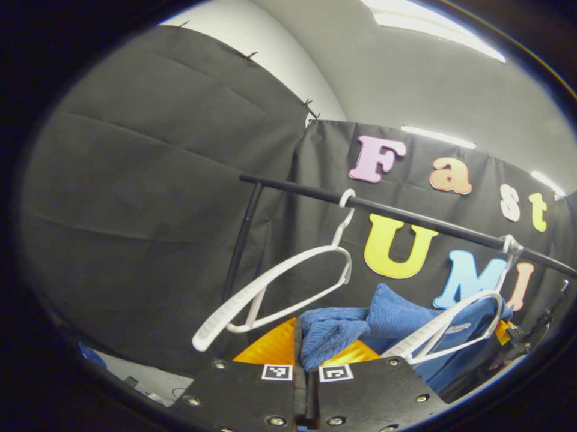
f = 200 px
Estimate how far the black rail at (396,210) lies from the surface at (377,177) in the physical scene.
Answer: around 791 millimeters
Estimate how far the surface at (219,126) lies from the surface at (147,206) in the physical scene.
Answer: around 479 millimeters
Estimate how far the surface at (418,98) lies from the surface at (332,92) in the physical scene.
Answer: around 1201 millimeters
Estimate how far the surface at (146,155) lies from the surface at (161,185) in the physical scene.
Answer: around 144 millimeters
Find the distance between the black rail at (396,210) and the camera.
Answer: around 223 millimeters
delta depth the surface at (418,98) vs the surface at (161,185)?
Answer: around 1007 millimeters
